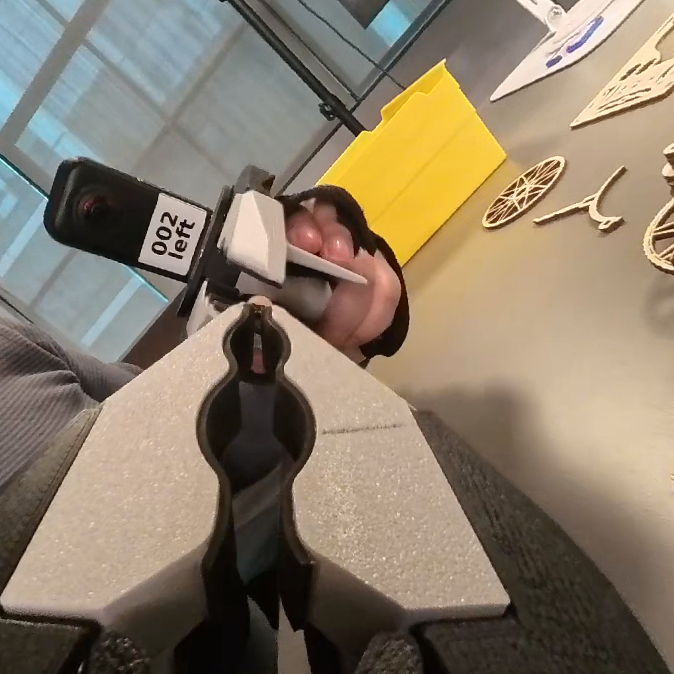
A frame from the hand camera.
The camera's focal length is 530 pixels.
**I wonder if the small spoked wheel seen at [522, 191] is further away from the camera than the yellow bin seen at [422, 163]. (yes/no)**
No.

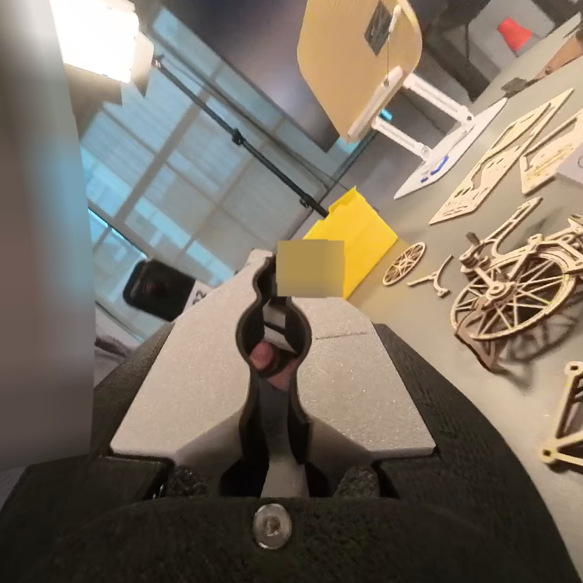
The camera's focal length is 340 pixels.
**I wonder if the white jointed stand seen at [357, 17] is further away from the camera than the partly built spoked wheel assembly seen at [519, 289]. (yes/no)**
Yes.

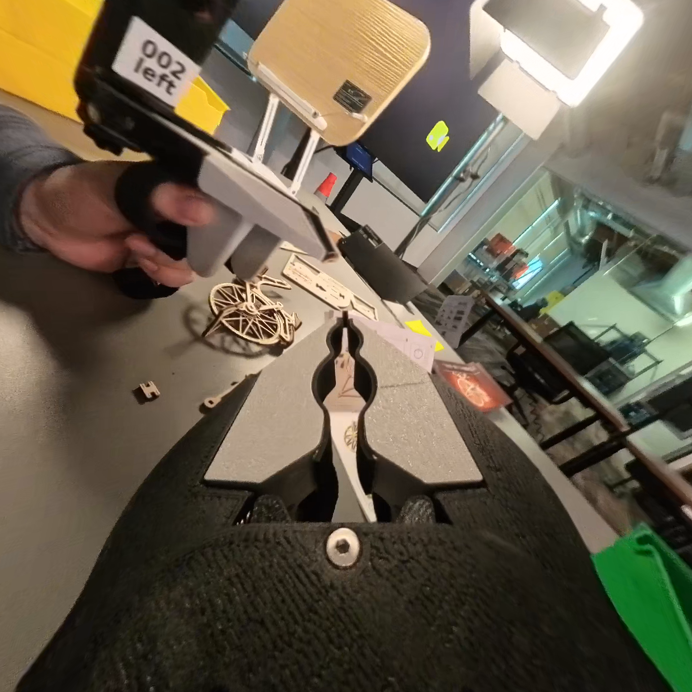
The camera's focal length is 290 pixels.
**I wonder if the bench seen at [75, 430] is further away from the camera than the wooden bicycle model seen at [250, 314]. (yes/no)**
No.

